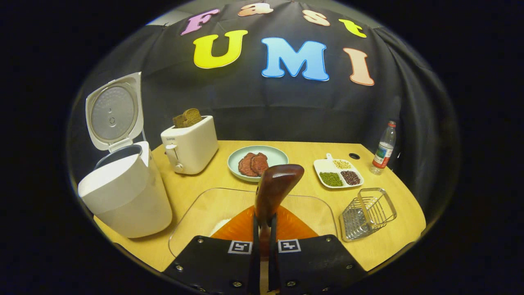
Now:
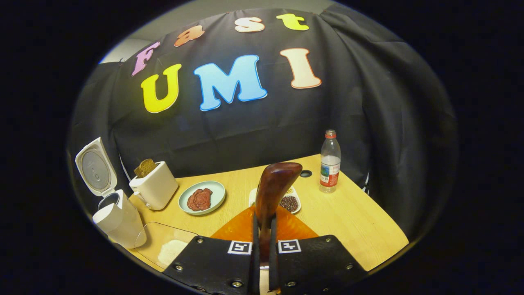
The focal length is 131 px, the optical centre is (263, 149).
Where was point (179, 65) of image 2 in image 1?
[245, 31]
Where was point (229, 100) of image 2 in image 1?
[293, 73]
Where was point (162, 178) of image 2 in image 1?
[207, 134]
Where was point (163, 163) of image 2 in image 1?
[210, 117]
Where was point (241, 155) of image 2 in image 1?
[292, 129]
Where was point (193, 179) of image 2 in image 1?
[237, 143]
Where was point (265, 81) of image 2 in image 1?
[329, 68]
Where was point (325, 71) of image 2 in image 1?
[377, 76]
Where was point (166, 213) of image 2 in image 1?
[204, 178]
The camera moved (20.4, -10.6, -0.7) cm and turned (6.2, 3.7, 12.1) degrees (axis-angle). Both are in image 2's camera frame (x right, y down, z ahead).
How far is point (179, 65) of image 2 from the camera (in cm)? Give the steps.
Same point in image 1: (245, 31)
Lens distortion: too large to triangulate
Estimated depth ≈ 49.4 cm
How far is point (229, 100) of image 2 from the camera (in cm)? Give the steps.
Same point in image 1: (293, 73)
Lens distortion: too large to triangulate
Estimated depth ≈ 59.4 cm
